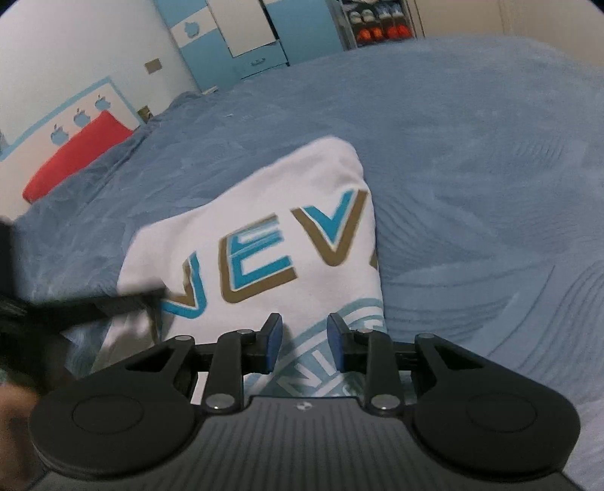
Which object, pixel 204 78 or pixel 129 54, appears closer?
pixel 129 54

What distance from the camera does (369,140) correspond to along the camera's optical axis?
1.067ft

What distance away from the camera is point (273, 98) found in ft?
2.039

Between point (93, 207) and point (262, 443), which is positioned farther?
point (93, 207)

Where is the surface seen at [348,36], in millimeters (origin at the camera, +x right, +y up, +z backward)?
(338, 1793, -1714)

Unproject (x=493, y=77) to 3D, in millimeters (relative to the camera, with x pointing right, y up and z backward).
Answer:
(370, 362, -374)

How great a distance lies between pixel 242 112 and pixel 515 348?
2.309ft

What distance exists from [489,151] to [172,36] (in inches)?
95.34

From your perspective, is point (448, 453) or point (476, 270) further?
point (476, 270)

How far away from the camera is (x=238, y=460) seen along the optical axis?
0.043m

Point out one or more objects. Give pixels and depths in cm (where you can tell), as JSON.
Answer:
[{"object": "blue bedspread", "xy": [471, 170], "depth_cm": 22.7}, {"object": "folded white T-shirt", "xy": [264, 211]}, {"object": "shoe rack", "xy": [381, 27], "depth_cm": 160.3}]

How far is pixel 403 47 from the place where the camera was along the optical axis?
0.707 meters

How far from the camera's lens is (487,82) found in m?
0.362

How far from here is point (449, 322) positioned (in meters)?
0.148

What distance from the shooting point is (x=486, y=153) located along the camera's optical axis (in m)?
0.238

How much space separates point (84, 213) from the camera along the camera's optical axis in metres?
0.601

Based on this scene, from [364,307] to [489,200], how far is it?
147 millimetres

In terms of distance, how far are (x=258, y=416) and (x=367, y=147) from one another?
1.059ft
